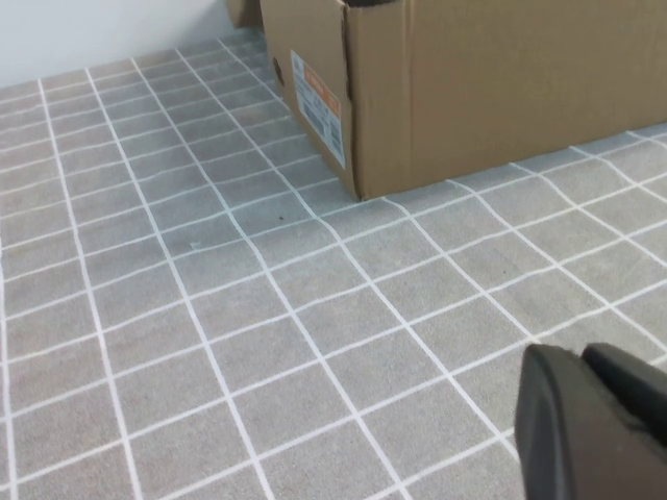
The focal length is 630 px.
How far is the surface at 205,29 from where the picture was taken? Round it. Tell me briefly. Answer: The surface at 205,29 lies at roughly 0.70 m from the camera.
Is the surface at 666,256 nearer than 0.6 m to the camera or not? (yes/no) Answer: yes
